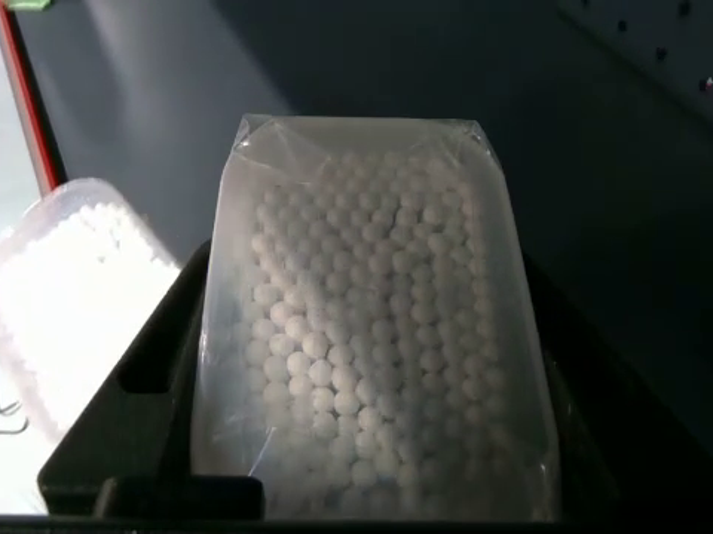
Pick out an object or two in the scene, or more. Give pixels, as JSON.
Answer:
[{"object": "clear tub", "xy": [364, 358]}]

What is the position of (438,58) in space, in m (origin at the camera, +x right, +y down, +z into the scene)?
(0.047, -0.118, 0.283)

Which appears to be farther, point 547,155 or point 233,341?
point 547,155

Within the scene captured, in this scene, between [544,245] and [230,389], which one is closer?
[230,389]

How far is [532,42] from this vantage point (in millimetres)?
278

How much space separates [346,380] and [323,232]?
0.094ft

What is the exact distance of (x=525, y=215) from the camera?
0.235 m

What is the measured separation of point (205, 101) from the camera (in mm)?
293

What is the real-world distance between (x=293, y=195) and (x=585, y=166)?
18.8 cm

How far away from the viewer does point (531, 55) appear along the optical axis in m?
0.274

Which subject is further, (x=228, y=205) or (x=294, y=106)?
(x=294, y=106)

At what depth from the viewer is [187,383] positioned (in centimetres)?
8.3

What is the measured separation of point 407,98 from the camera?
273mm

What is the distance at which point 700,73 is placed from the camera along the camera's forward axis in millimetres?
232

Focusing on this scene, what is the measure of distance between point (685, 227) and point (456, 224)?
170mm

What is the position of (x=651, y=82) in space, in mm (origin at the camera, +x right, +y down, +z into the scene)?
(144, -91, 252)

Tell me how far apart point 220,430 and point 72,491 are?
0.91 inches

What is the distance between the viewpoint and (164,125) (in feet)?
0.949
